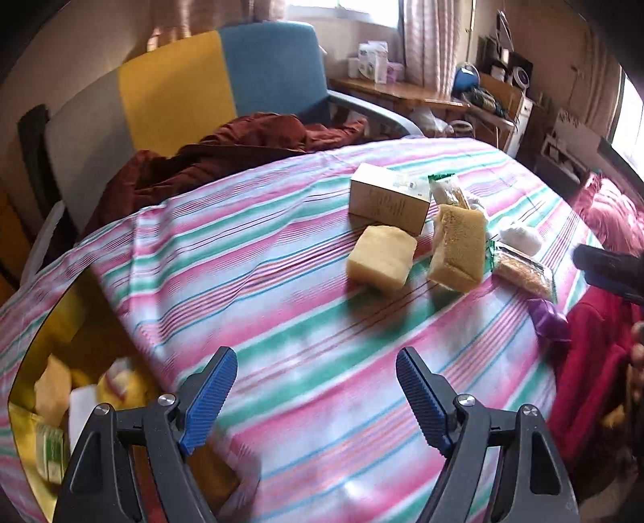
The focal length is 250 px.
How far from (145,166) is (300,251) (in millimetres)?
454

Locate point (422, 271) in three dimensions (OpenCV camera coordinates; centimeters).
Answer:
(11.4, -1.0, 24.8)

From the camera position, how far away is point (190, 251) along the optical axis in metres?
0.268

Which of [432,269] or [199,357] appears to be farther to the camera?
[432,269]

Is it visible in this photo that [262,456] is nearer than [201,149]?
Yes

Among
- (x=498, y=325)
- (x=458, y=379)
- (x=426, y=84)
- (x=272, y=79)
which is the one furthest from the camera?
(x=426, y=84)

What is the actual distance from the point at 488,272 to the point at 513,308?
0.055 meters

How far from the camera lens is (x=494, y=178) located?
39.1cm

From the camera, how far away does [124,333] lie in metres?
0.201

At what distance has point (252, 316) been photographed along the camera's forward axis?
8.53 inches

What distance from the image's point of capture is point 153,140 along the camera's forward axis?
1.985 ft

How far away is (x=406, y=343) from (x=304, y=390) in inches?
3.73

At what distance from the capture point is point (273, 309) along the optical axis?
0.726ft

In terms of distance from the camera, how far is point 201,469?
0.445ft

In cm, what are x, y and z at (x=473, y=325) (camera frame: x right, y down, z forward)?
(15.4, 4.3, 20.5)

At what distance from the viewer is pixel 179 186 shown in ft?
1.294

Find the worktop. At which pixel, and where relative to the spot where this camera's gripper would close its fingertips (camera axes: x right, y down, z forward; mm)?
[282,258], offset (-36, -59, 128)

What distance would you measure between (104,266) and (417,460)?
0.431 metres
